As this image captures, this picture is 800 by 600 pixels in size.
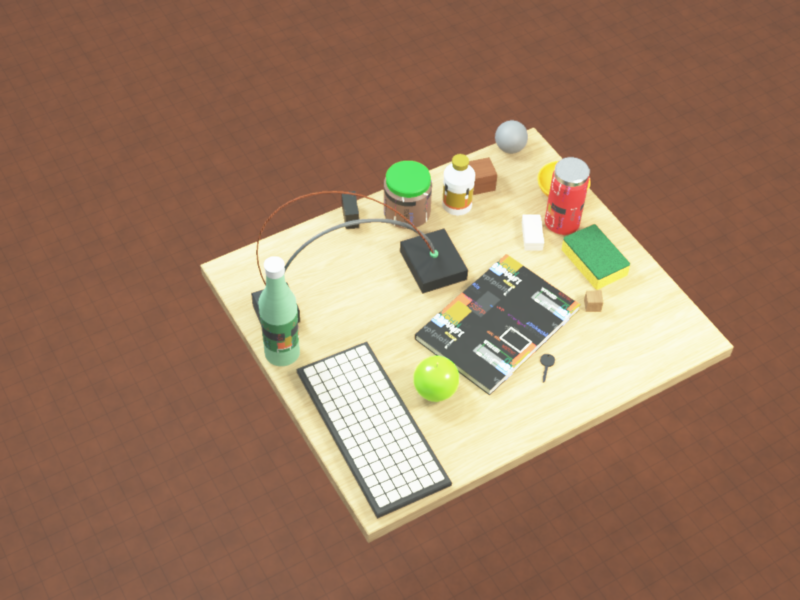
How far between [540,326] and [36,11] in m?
2.61

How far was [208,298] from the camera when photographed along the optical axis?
3.31 meters

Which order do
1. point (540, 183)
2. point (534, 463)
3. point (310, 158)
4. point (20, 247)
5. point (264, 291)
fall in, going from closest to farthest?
point (264, 291), point (540, 183), point (534, 463), point (20, 247), point (310, 158)

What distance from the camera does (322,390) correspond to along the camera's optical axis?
6.542 ft

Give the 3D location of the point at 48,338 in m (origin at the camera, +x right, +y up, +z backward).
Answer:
(-0.922, -0.101, -3.222)

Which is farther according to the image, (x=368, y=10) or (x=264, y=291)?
(x=368, y=10)

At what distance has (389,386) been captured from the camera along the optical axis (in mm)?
2005

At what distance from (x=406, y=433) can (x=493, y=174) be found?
56.4cm

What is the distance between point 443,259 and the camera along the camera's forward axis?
2.15m

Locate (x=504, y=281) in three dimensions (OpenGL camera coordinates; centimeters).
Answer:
(18.2, 3.2, -214.3)

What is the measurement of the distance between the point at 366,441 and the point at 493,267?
419 millimetres

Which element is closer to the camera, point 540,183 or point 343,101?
point 540,183

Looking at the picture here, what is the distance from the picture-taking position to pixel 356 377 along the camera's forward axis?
201.1 centimetres

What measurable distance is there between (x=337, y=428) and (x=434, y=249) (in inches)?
15.26

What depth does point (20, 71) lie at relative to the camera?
3.85 m

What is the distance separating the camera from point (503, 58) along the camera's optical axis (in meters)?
3.94

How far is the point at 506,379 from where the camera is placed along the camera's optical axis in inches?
80.12
